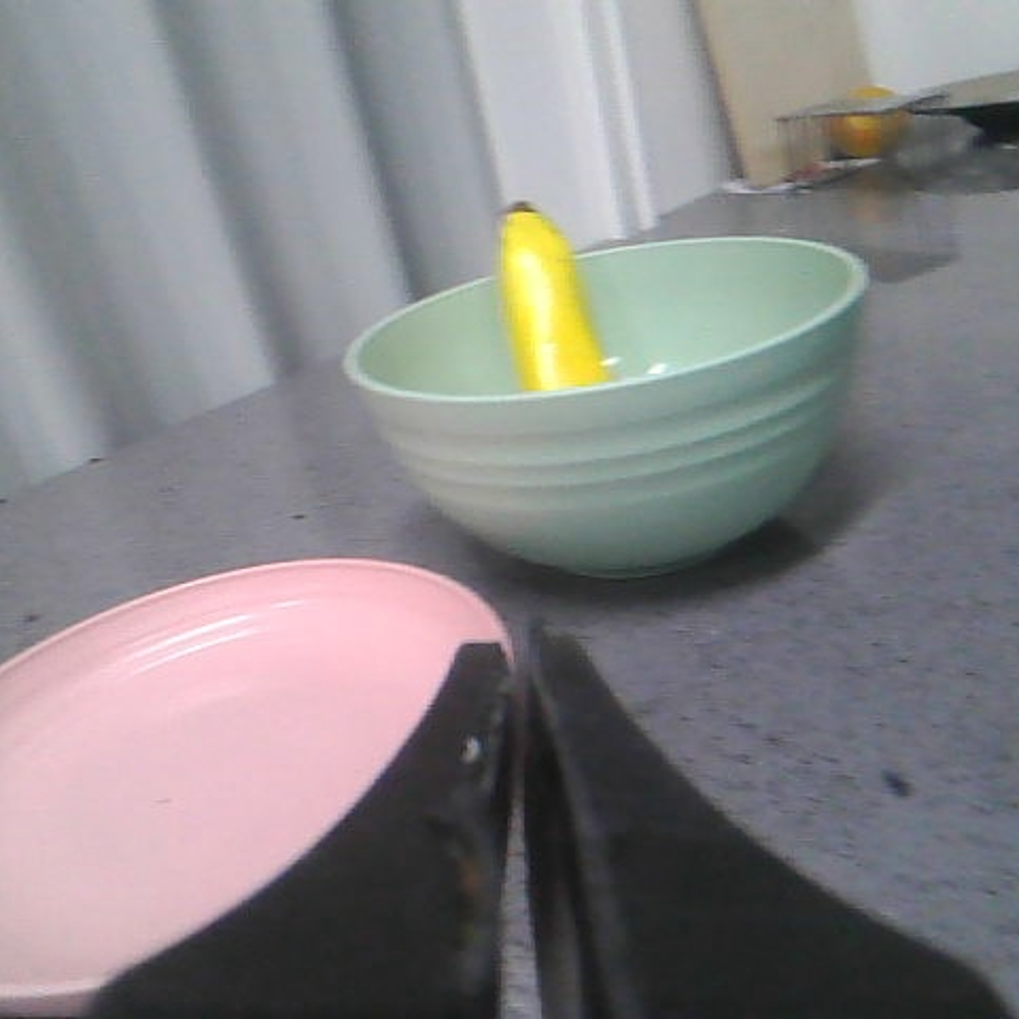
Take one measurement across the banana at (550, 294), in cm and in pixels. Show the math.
Physical size ≈ 3.6 cm
Opposite edges: (503, 309), (580, 286)
Apparent size = √((580 − 503)² + (309 − 286)²) = 80 px
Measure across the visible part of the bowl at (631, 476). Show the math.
Physical size ≈ 15.5 cm
Opposite edges: (404, 464), (850, 360)
Apparent size = √((850 − 404)² + (464 − 360)²) = 458 px
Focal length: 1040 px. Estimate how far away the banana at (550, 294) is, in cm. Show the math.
Depth = focal length × physical size / apparent size = 1040 × 3.6 / 80 = 46.8 cm
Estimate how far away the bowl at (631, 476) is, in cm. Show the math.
Depth = focal length × physical size / apparent size = 1040 × 15.5 / 458 = 35.2 cm
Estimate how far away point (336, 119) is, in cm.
78.2
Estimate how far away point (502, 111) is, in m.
0.871
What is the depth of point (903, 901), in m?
0.240
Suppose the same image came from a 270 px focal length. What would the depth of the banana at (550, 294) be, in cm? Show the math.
Depth = focal length × physical size / apparent size = 270 × 3.6 / 80 = 12.2 cm
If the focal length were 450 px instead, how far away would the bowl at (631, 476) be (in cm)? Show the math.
Depth = focal length × physical size / apparent size = 450 × 15.5 / 458 = 15.2 cm
